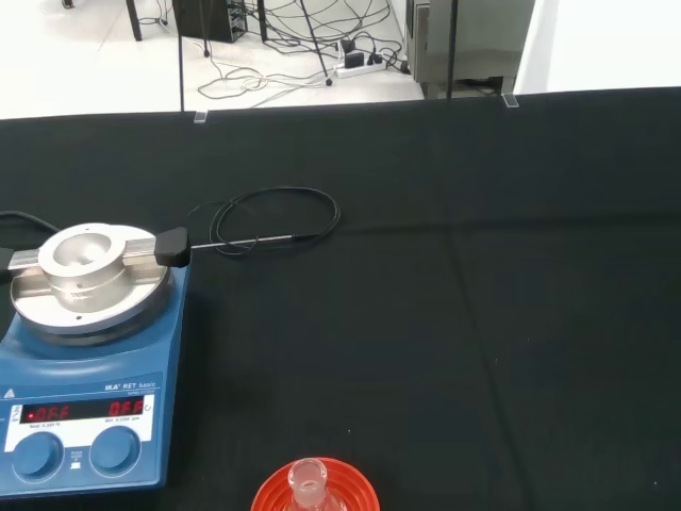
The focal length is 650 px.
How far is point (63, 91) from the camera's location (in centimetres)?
265.2

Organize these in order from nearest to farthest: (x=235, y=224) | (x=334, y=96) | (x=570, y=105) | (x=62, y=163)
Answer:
(x=235, y=224)
(x=62, y=163)
(x=570, y=105)
(x=334, y=96)

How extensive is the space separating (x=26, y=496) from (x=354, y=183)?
53.3 cm

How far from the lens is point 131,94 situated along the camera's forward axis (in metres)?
2.627

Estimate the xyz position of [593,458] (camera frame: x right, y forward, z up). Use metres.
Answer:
(0.211, 0.555, -0.171)

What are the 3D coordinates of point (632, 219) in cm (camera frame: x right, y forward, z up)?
(35.3, 80.1, 4.5)

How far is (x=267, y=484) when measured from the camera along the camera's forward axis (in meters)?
0.488

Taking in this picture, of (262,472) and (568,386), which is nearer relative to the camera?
(262,472)

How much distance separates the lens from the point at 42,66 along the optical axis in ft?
9.284

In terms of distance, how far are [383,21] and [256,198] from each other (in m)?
2.530

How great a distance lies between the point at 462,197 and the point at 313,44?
2.315 m

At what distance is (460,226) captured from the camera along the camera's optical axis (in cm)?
79.9

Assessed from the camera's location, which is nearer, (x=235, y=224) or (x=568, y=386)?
(x=568, y=386)

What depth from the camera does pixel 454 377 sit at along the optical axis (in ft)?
2.042

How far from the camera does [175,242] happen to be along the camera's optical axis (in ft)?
1.997

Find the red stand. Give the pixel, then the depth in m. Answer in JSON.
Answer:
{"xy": [361, 489], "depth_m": 0.487}

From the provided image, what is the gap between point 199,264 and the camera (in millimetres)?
754

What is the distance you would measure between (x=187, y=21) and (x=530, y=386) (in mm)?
2757
